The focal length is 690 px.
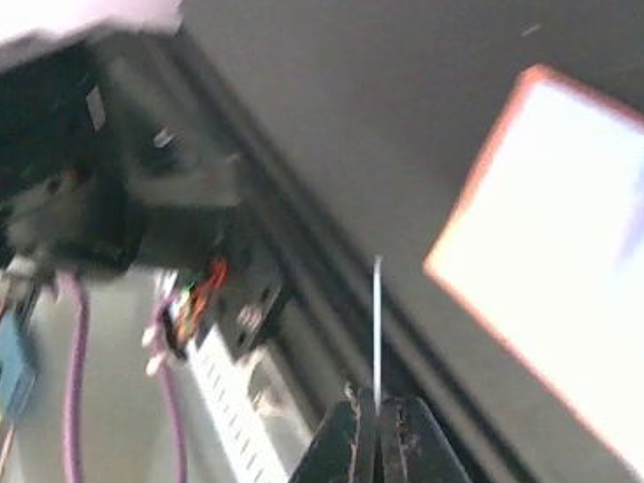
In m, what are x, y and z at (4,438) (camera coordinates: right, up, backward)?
(-0.359, -0.222, -0.812)

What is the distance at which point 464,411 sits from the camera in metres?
0.30

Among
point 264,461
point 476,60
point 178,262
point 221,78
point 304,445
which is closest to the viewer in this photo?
point 476,60

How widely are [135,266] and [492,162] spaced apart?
0.806 ft

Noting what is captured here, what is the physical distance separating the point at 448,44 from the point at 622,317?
168 mm

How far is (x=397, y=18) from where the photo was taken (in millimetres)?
376

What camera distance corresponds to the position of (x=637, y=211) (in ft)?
0.78

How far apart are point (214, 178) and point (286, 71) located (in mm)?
255

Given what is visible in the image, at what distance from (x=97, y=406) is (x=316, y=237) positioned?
33.5 centimetres

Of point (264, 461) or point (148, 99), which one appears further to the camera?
point (264, 461)

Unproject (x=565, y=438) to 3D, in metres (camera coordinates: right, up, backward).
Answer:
(0.093, -0.075, -0.261)

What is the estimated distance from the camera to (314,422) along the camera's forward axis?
1.234 ft

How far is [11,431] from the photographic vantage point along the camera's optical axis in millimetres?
809

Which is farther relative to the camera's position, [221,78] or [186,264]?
[221,78]

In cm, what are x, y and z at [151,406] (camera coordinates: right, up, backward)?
(-13.0, -12.6, -54.6)

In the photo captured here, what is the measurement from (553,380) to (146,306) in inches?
15.60

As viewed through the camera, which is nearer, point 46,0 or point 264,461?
point 264,461

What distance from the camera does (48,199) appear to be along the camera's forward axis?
0.865 ft

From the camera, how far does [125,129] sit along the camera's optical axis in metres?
0.25

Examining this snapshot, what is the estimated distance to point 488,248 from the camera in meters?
0.29

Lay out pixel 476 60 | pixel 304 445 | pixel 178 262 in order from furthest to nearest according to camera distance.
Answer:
pixel 178 262 → pixel 304 445 → pixel 476 60

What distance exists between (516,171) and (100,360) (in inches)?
18.89

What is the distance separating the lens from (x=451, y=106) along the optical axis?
33.3 cm
